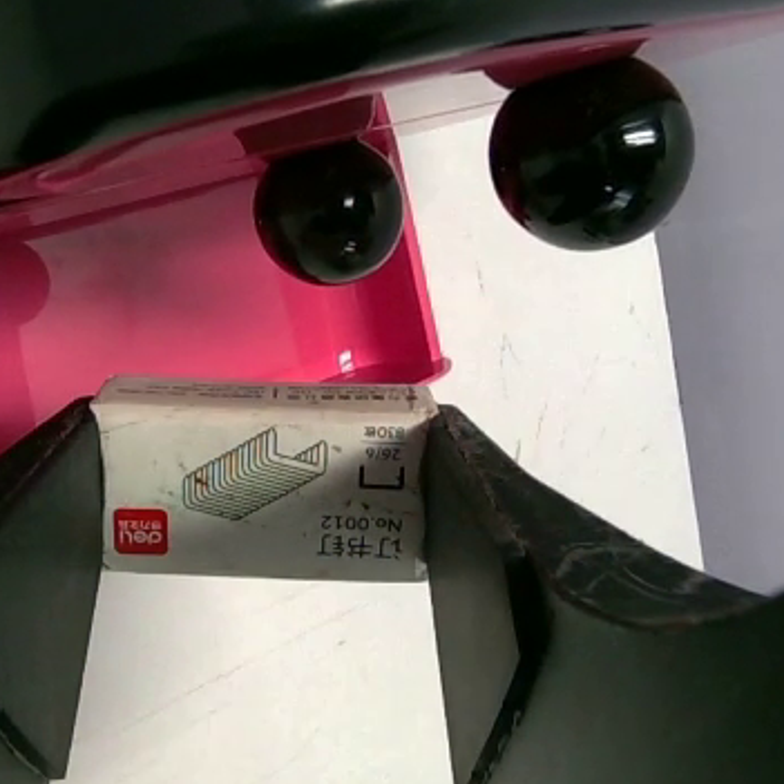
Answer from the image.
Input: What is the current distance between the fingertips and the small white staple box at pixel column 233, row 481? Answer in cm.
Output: 1.9 cm
